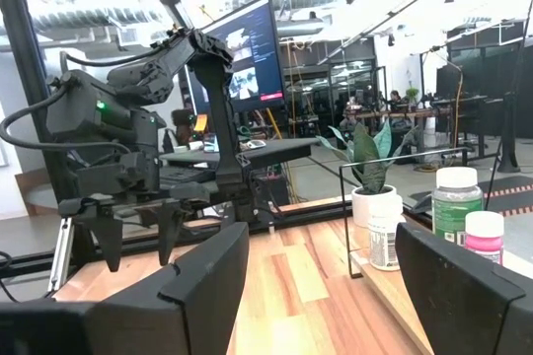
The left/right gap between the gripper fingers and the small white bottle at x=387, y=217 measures 105 millimeters right.
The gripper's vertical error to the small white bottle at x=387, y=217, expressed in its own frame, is 133 millimeters down.
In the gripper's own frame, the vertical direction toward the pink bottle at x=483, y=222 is down.
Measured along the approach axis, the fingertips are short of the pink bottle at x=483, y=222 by 216 millimeters.
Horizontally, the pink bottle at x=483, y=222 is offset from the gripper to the right.
